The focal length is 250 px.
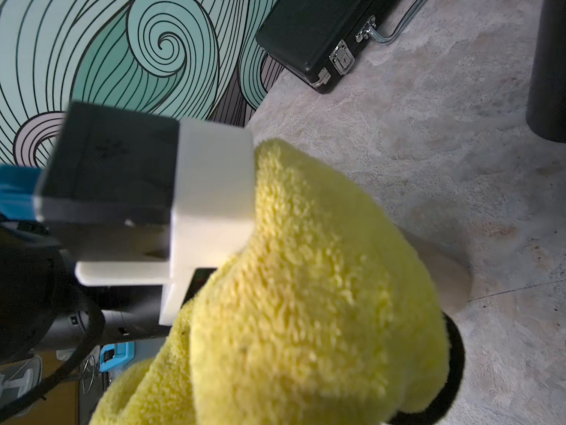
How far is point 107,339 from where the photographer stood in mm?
134

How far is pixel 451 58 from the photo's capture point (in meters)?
0.323

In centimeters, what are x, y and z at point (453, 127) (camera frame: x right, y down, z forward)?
(19.4, -9.1, 30.3)

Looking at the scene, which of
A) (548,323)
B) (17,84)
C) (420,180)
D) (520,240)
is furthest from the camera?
(17,84)

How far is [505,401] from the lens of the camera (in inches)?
9.02

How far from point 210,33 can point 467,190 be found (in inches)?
18.90

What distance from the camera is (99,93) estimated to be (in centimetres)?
43.2

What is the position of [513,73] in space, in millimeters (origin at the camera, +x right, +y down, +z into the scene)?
(242, -137, 282)

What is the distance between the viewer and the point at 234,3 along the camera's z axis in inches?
17.96

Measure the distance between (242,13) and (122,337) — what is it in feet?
1.753

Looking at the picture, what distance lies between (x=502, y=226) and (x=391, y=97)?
0.658 feet

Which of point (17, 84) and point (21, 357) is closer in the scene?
point (21, 357)

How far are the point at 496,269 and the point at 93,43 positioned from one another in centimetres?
61.1

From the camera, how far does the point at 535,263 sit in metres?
0.239

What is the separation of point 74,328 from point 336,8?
1.494ft

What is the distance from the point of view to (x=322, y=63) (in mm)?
379

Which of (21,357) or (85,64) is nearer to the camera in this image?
(21,357)

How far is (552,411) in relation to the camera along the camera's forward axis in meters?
0.213

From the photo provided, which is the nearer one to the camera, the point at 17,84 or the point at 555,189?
the point at 555,189

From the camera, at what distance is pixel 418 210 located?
304 millimetres

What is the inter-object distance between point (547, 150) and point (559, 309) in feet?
0.435

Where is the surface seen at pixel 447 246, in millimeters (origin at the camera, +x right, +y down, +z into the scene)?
(172, 33, 280)

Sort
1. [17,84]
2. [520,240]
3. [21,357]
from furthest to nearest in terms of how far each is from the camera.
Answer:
[17,84]
[520,240]
[21,357]
